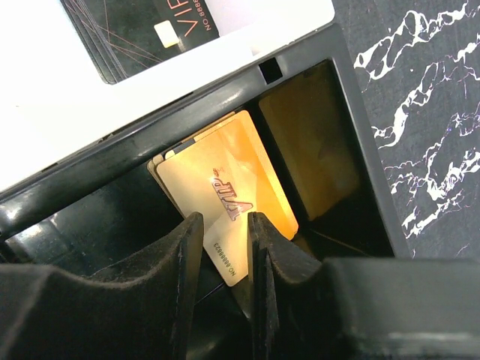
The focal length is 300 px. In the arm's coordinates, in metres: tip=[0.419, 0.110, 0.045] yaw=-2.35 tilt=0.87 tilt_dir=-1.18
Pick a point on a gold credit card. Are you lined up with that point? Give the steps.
Gold credit card: at (226, 195)
Where the gripper would land, going straight down: (211, 209)
Offset right in the picture ≈ 0.009 m
Offset up in the picture ≈ 0.008 m
Picture right, in the arm's axes = (cos(yaw), sin(yaw)) = (cos(-2.35), sin(-2.35)) = (-0.703, -0.711)
Picture up, in the arm's axes = (-sin(yaw), cos(yaw)) = (0.711, -0.703)
Move = offset right · picture right + offset up · picture up = 0.009 · (-0.703, -0.711) + 0.008 · (0.711, -0.703) = (-0.001, -0.012) m
New position = tip + move = (0.419, 0.110) + (-0.001, -0.012) = (0.418, 0.098) m
Length of the move = √((-0.001)² + (-0.012)²) = 0.012 m
Lined up (within 0.02 m)? 0.012 < 0.02, so yes
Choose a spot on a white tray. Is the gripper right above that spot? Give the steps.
White tray: at (75, 112)
Where the gripper would land, going straight down: (211, 209)
Offset right in the picture ≈ -0.063 m
Offset up in the picture ≈ 0.042 m
Picture right, in the arm's axes = (cos(yaw), sin(yaw)) = (cos(-2.35), sin(-2.35)) = (-0.703, -0.711)
Picture up, in the arm's axes = (-sin(yaw), cos(yaw)) = (0.711, -0.703)
Move = offset right · picture right + offset up · picture up = -0.063 · (-0.703, -0.711) + 0.042 · (0.711, -0.703) = (0.074, 0.015) m
New position = tip + move = (0.419, 0.110) + (0.074, 0.015) = (0.493, 0.125) m
Length of the move = √(0.074² + 0.015²) = 0.076 m
Lined up (within 0.02 m)? 0.076 ≥ 0.02, so no
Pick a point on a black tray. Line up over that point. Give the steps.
Black tray: at (150, 142)
Where the gripper would land, going straight down: (211, 209)
Offset right in the picture ≈ -0.044 m
Offset up in the picture ≈ 0.035 m
Picture right, in the arm's axes = (cos(yaw), sin(yaw)) = (cos(-2.35), sin(-2.35)) = (-0.703, -0.711)
Picture up, in the arm's axes = (-sin(yaw), cos(yaw)) = (0.711, -0.703)
Move = offset right · picture right + offset up · picture up = -0.044 · (-0.703, -0.711) + 0.035 · (0.711, -0.703) = (0.056, 0.007) m
New position = tip + move = (0.419, 0.110) + (0.056, 0.007) = (0.475, 0.117) m
Length of the move = √(0.056² + 0.007²) = 0.056 m
Already lined up (within 0.02 m)? 0.056 ≥ 0.02, so no
